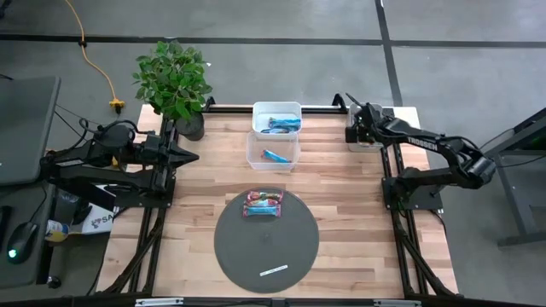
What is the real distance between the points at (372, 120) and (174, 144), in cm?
61.4
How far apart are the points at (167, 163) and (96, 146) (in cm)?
18.0
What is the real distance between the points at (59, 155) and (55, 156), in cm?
1.3
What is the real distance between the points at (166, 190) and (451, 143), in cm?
74.0
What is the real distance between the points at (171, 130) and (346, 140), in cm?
61.6
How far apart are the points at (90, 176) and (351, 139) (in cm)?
88.6
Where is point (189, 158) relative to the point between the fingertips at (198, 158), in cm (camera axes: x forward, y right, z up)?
-1.2, -1.9, 0.0
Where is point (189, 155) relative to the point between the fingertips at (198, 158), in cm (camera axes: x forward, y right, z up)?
-1.0, -2.0, 0.7
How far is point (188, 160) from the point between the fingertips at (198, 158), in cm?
2.6
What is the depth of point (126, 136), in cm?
63.4
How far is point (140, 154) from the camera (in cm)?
68.5
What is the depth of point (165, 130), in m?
0.718
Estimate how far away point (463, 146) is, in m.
0.691
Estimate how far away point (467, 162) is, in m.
0.703
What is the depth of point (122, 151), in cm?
64.8
